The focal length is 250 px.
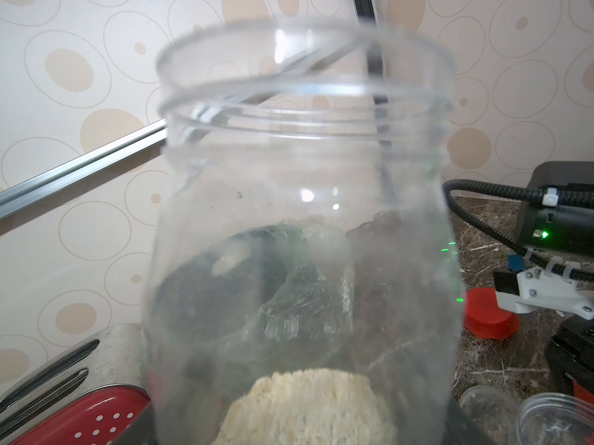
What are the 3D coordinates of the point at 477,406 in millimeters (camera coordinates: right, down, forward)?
(218, 208, 294)

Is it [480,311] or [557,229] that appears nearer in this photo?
[557,229]

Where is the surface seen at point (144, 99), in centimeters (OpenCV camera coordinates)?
(-28.4, -21.6, 47.2)

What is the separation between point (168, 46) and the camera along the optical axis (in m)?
0.475

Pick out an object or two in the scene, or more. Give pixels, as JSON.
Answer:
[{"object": "pale oatmeal", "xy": [307, 408]}]

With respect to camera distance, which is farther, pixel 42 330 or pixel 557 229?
pixel 42 330

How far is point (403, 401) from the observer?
67 millimetres

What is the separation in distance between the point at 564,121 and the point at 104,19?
859mm

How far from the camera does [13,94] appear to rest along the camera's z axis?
0.384m

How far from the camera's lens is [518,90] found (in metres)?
0.506

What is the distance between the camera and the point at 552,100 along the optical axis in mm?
474

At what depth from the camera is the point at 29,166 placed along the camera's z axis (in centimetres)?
40.3

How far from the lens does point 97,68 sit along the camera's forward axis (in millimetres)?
431

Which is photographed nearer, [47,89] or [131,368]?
[131,368]

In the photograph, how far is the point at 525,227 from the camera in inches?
8.14

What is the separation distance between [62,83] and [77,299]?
1.151 ft

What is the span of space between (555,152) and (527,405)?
551mm

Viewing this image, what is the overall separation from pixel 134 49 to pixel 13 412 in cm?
54.5
